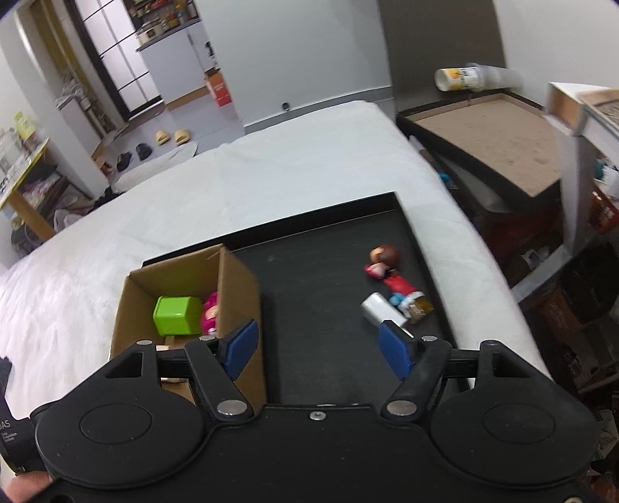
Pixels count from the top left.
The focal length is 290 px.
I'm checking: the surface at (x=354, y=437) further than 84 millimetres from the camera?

No.

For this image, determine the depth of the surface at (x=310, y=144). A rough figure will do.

502 millimetres.

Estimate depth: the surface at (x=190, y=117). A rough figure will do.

1809 millimetres.

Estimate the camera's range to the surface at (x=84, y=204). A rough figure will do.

1255 millimetres.

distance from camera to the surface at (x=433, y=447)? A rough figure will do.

43 millimetres.

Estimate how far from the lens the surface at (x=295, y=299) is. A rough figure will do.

328 millimetres.

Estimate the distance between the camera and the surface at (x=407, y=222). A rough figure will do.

328 millimetres.

